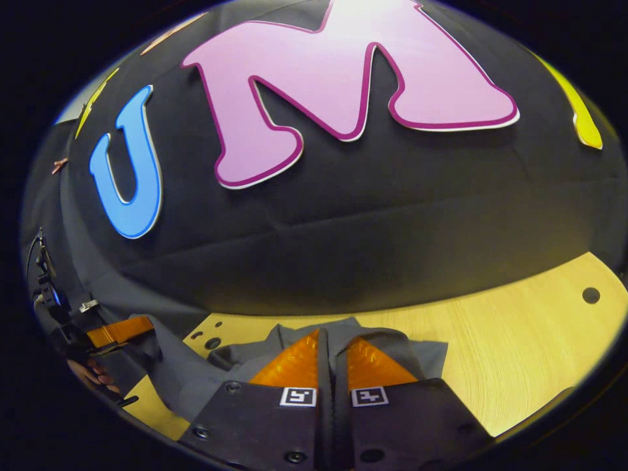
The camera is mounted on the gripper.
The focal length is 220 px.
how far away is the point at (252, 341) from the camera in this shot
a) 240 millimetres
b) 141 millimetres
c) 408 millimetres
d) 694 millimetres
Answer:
c)
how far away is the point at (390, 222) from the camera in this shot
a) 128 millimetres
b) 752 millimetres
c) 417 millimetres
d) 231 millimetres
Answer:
d)
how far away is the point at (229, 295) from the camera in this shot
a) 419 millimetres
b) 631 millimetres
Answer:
a)
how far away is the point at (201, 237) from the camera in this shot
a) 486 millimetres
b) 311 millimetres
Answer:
b)
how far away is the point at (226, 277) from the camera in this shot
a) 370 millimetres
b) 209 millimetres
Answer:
a)
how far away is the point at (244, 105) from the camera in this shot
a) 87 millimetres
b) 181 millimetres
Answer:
b)
